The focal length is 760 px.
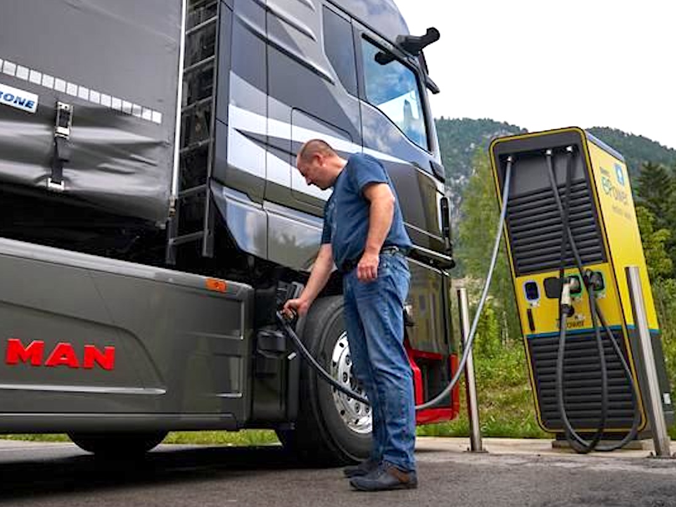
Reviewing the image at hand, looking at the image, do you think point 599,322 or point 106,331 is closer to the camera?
point 106,331

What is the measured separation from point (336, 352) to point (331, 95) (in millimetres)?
1450

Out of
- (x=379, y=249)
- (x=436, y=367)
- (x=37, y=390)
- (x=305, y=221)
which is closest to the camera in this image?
(x=37, y=390)

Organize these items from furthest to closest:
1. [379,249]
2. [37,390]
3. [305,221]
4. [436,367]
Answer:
[436,367], [305,221], [379,249], [37,390]

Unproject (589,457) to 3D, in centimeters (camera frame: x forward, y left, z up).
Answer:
(443, -142, -116)

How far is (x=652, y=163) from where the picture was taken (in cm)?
6519

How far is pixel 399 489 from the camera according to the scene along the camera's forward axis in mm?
2988

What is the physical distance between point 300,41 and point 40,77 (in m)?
1.74

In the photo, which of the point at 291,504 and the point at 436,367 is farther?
the point at 436,367

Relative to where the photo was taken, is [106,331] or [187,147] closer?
[106,331]

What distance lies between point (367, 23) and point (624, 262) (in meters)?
2.27

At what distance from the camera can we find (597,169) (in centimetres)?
505

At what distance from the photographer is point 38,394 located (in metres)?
2.57

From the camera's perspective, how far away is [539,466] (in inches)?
151

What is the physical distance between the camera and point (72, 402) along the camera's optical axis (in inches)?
105

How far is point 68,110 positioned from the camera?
2826mm

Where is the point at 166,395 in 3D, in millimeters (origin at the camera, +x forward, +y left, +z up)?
(3024, 696, -577)

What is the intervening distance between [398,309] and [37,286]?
1.45m

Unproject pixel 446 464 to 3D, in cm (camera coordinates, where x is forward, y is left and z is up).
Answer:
(402, -57, -110)

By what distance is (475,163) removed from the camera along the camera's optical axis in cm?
4209

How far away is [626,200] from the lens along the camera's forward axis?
5.50 metres

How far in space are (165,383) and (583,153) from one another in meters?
3.26

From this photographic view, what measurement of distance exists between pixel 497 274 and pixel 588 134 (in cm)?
3496
